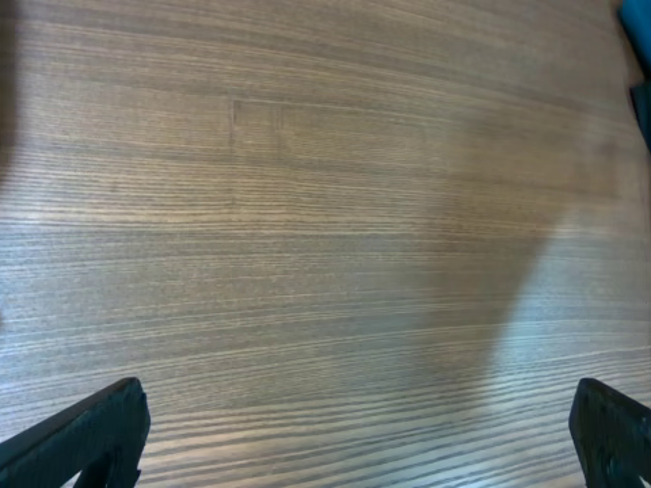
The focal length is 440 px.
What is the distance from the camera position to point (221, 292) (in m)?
0.309

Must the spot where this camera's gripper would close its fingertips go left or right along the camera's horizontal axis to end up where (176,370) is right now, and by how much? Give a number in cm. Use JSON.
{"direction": "left", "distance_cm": 10.2}

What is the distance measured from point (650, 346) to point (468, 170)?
29.0 cm

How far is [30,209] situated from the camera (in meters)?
0.281

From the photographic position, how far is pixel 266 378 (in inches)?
12.13

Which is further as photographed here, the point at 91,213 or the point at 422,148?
the point at 422,148

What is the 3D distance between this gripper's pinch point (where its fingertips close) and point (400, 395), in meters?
0.264

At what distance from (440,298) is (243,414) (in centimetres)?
18.0

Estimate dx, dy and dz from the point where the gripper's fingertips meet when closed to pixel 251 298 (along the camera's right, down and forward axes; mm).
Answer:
(-58, 5, 220)

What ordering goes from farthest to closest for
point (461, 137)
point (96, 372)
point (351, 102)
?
point (461, 137) → point (351, 102) → point (96, 372)

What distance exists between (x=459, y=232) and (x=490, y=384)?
0.135 m

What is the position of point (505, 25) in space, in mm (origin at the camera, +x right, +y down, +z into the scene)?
(195, -238, 461)

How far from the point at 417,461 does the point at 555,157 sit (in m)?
0.335

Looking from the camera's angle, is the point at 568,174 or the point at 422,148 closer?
the point at 422,148

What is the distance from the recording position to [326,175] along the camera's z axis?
0.353m

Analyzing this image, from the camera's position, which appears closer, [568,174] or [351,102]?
[351,102]

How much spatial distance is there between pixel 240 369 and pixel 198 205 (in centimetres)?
11.7

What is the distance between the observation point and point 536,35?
0.476 m

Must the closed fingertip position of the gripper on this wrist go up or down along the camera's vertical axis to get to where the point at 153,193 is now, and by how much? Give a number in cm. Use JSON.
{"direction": "up", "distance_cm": 6.8}

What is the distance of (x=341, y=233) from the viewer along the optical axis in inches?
13.71

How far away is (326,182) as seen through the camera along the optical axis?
0.352 m

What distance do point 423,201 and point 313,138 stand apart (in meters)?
0.109

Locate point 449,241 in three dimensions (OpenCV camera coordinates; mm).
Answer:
(110, -2, 382)

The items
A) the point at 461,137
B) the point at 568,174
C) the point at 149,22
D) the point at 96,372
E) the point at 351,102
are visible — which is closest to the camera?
the point at 96,372

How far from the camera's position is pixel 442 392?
352mm

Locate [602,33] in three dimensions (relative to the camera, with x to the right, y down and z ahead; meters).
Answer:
(0.350, -0.267, 0.523)

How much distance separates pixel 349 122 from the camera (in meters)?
0.369
